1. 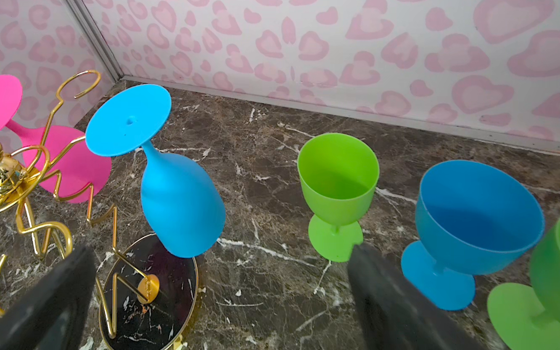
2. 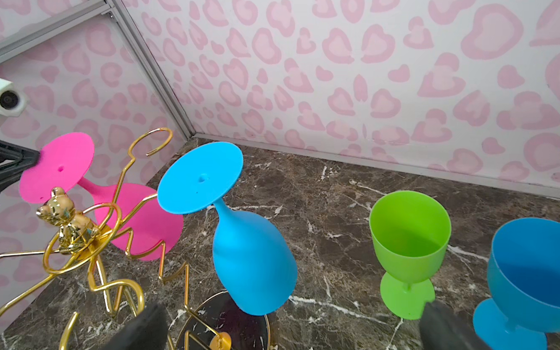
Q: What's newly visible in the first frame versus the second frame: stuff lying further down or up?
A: down
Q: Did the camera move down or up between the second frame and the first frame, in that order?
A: down
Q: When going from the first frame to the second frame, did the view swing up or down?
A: up
